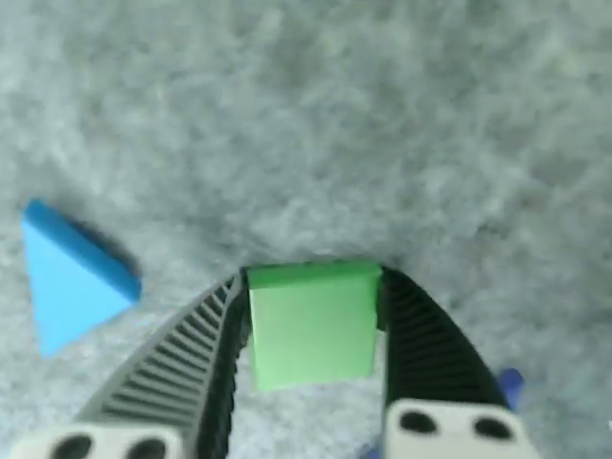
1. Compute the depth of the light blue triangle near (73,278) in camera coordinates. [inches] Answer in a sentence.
The light blue triangle near (73,278) appears at a camera distance of 4.3 inches.
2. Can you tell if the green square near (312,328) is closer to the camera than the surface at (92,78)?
no
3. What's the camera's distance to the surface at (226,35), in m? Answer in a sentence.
The distance between the lens and the surface at (226,35) is 0.088 meters.
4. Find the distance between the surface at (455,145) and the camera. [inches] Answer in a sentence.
Measured from the camera, the surface at (455,145) is 4.1 inches away.
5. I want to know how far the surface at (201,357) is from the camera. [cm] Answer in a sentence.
From the viewpoint of this photo, the surface at (201,357) is 9.2 centimeters away.
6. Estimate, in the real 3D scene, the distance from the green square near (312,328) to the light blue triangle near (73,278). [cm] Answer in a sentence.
The estimated distance from the light blue triangle near (73,278) to the green square near (312,328) is 6.2 centimeters.
